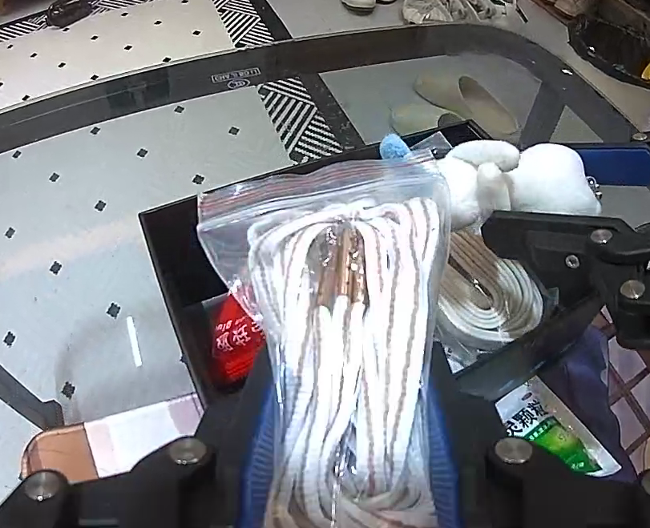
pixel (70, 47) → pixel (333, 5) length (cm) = 80.1
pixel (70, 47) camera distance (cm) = 117.1
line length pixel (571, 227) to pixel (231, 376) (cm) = 15.0
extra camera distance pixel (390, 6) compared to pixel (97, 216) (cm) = 52.9
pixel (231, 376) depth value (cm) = 20.9
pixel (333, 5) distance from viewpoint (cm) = 135.7
